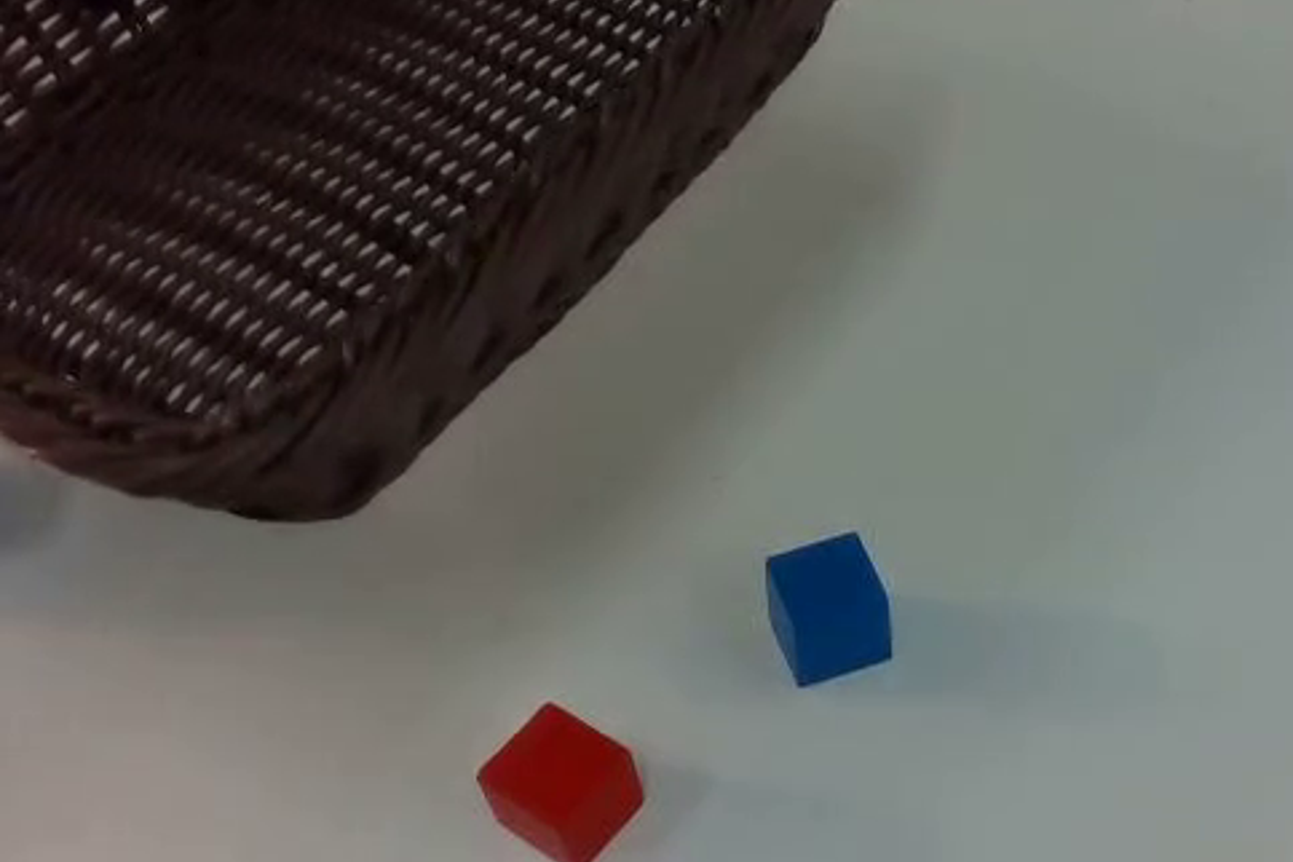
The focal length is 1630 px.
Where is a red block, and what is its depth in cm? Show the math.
Position in the image: (558, 785)
Edge pixels: (510, 741), (619, 831)
Size in pixels = √((619 - 510)² + (831 - 741)²) = 141 px
Real size ≈ 3.9 cm
Depth = focal length · real size / size in pixels = 1630 · 3.9 / 141 = 45.1 cm
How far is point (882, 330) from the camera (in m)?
0.58
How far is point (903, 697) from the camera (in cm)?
47.6
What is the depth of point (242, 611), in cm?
50.8
